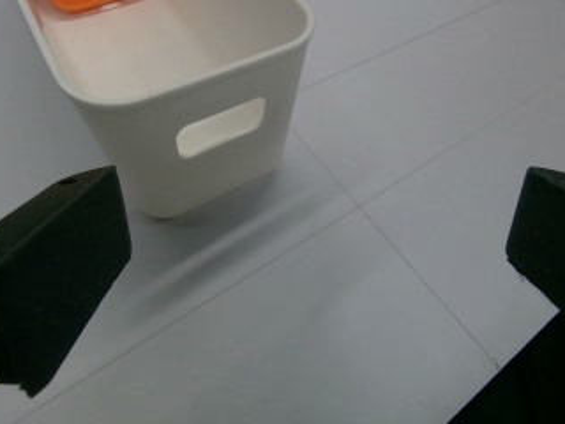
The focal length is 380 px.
Looking through the camera, the spot at (196, 186) is about 7.5 in away.
The image puts the spot at (290, 202) at a depth of 8.7 in.
The z-distance from the camera to the spot at (507, 136) is 10.1 in.
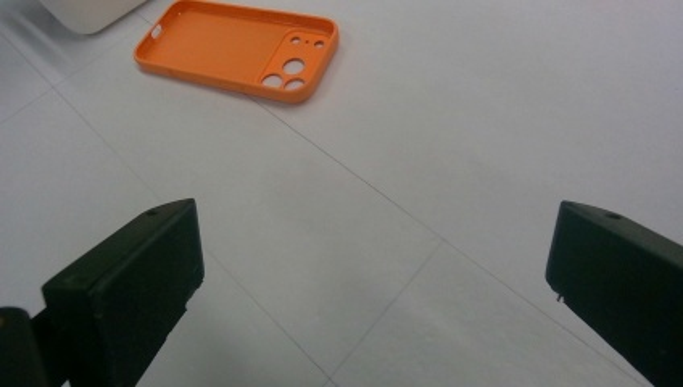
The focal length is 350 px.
Looking through the camera, the spot at (535, 332) is about 6.6 in away.
The image puts the spot at (355, 49) at a depth of 10.3 in.
The z-distance from the camera to the spot at (332, 191) is 8.4 in.
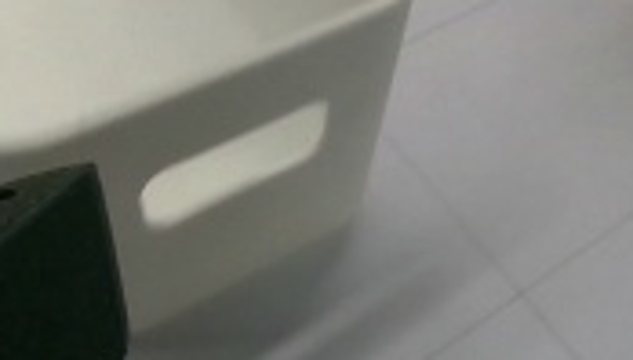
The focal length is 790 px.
Looking through the camera, the spot at (485, 241) is about 9.0 in away.
The image puts the spot at (489, 245) at a depth of 8.9 in.
The z-distance from the camera to the spot at (372, 350) is 8.2 in.
